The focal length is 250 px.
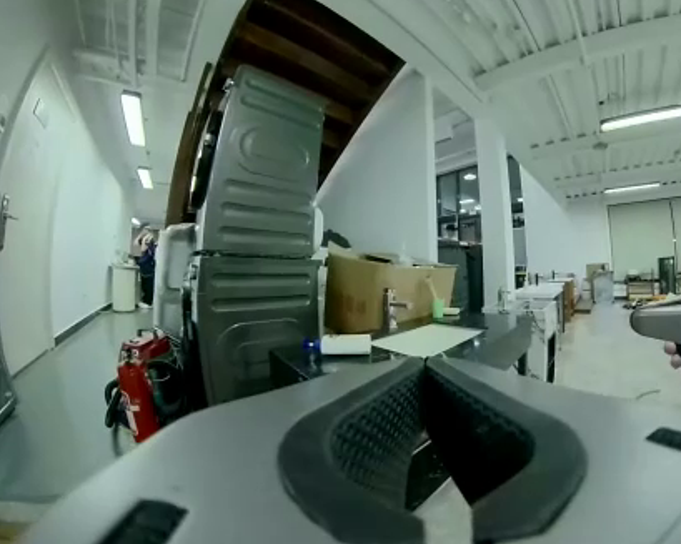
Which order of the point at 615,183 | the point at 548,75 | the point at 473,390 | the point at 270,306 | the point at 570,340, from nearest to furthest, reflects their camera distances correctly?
the point at 473,390
the point at 270,306
the point at 548,75
the point at 570,340
the point at 615,183

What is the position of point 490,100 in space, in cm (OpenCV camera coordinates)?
(135.8, -166.3, 176.3)

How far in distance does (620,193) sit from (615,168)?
40.07 inches

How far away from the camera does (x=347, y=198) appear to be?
2337 millimetres

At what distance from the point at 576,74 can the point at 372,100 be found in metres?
1.981

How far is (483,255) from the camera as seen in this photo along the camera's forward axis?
2.030 meters

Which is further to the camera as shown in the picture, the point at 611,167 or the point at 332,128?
the point at 611,167

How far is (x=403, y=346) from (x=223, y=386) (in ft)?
2.369

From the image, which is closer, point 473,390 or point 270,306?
point 473,390

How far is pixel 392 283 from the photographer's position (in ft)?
3.710

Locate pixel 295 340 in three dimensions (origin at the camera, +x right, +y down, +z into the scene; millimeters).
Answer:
(-206, 305, 1171)

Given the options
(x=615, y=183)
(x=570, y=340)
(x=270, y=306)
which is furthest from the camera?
(x=615, y=183)

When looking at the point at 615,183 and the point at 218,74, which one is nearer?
the point at 218,74

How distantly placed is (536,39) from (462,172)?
3597 millimetres

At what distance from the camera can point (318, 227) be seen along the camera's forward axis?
49.31 inches

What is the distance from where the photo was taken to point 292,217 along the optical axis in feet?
3.752

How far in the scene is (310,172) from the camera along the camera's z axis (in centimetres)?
117.8

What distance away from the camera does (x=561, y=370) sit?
1.793m

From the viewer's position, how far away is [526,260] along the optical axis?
14.640ft

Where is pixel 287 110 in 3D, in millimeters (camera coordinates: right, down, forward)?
(-293, -745, 1081)

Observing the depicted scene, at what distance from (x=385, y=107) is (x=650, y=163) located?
4.870 meters

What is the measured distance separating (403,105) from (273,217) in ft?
4.960

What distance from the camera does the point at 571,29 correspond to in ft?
2.554
